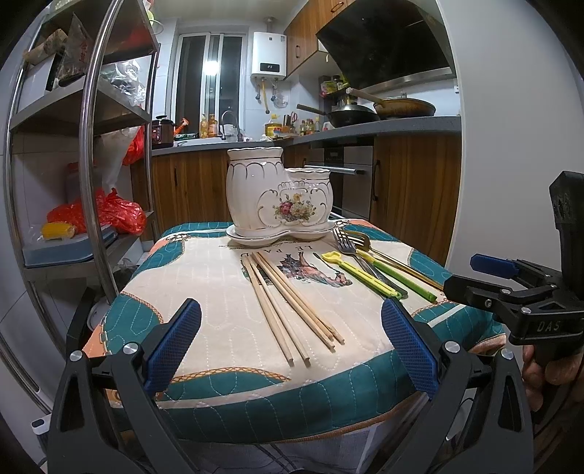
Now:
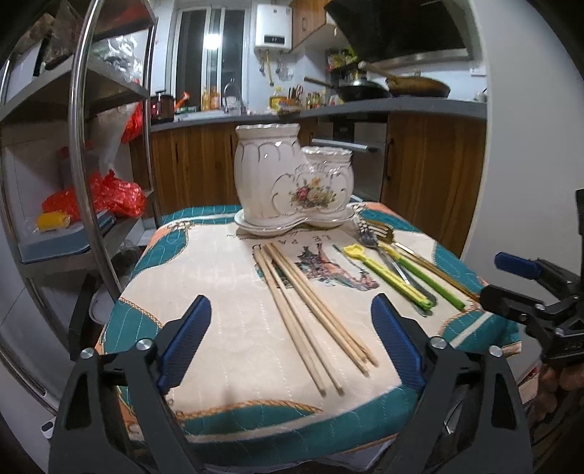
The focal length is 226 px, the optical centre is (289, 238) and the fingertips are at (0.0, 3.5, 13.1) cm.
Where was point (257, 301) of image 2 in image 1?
[241, 294]
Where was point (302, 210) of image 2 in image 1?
[285, 223]
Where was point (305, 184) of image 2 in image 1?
[288, 199]
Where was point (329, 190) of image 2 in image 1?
[309, 204]
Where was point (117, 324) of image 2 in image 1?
[116, 312]
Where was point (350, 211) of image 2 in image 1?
[332, 225]
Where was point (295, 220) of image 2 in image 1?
[280, 231]
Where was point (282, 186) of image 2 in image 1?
[267, 200]
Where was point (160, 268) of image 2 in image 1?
[158, 270]
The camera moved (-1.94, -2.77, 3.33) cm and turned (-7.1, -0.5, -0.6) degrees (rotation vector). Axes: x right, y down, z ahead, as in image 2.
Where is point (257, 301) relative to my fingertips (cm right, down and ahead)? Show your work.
Match in image 1: (241, 294)
Lens distortion: small
With the camera's turn undone = (241, 294) rotated by (7.1, 0.5, 0.6) degrees = (244, 264)
Shift in y = 264 - 301 = -37 px
Pixels from centre = 264 - 238 = 26 px
Depth = (focal length × move down - pixels from centre × move ahead) / shift = (226 × (-2.77) - 26 × 3.33) / (-37) = (-626.02 - 86.58) / (-37) = -712.6 / (-37) = 19.3 cm
Right of the camera ≈ -2.8 cm
Down from the camera ≈ 5.6 cm
From the fingertips = (right, down, depth) - fingertips = (-2.8, 5.6, 19.3) - (0.0, 3.5, 13.1) = (-2.8, 2.1, 6.2) cm
Between the fingers? no
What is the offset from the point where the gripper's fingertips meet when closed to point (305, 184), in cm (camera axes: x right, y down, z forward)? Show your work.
Match in image 1: (288, 199)
Lens distortion: too large to triangulate
Depth ≈ 29.0 cm
Right of the camera ≈ 2.1 cm
Down from the camera ≈ -7.1 cm
From the fingertips = (right, down, depth) - fingertips = (2.1, -7.1, 29.0) - (0.0, 3.5, 13.1) = (2.1, -10.6, 15.9) cm
Between the fingers? no
